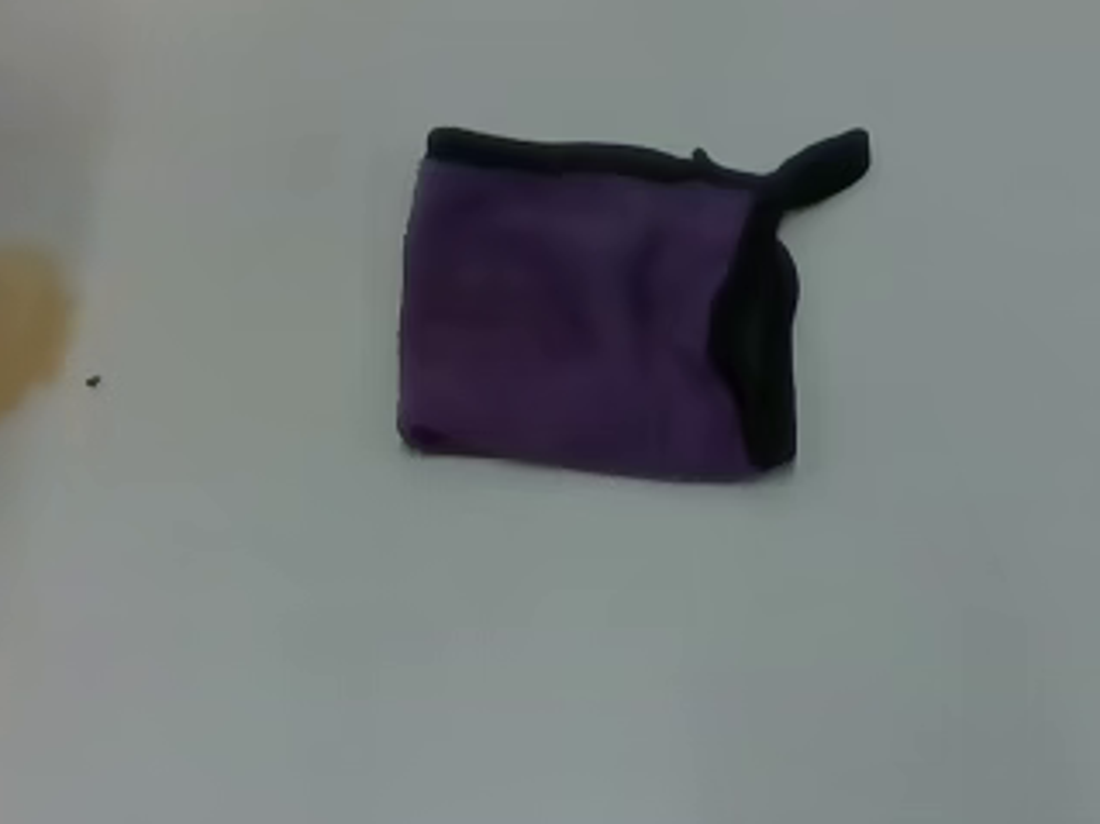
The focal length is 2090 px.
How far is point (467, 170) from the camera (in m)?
0.626
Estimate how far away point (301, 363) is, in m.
0.602
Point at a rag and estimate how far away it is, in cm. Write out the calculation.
Pixel: (587, 312)
Opposite edges: (401, 291), (794, 306)
Span in the image = sqrt((794 - 401)^2 + (306 - 291)^2) = 393 px
Actual span: about 11.4 cm
Distance from the camera = focal length * actual span / span in the image = 2090 * 11.4 / 393 = 60.6 cm
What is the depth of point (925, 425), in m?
0.595
